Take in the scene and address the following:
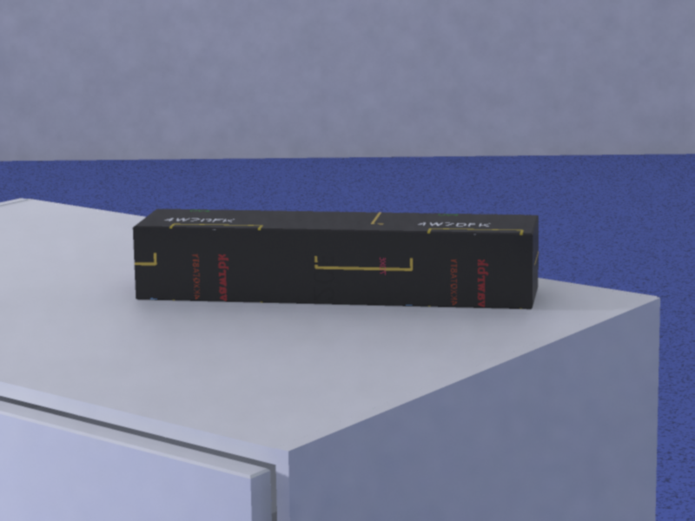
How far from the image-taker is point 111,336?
0.904m

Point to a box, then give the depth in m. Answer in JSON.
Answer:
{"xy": [338, 258], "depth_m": 0.951}

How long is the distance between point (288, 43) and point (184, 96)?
0.962 feet

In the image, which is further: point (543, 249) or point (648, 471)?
point (543, 249)

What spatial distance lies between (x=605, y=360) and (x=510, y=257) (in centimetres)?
7.0

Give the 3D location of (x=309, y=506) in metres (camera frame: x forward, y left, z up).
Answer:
(0.747, 0.015, -0.098)

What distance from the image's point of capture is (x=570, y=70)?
4.634 meters

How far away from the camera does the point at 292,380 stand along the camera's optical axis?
827mm

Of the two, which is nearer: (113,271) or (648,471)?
(648,471)

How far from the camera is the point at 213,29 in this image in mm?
4641

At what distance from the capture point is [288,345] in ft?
2.900

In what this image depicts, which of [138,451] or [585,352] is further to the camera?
[585,352]

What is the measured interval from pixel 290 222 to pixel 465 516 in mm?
202

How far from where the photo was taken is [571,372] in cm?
89.7

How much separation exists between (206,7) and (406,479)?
391.6 cm

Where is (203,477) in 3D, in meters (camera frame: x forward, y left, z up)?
(0.747, 0.057, -0.086)

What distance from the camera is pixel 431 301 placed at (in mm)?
948

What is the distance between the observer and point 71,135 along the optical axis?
15.465 feet
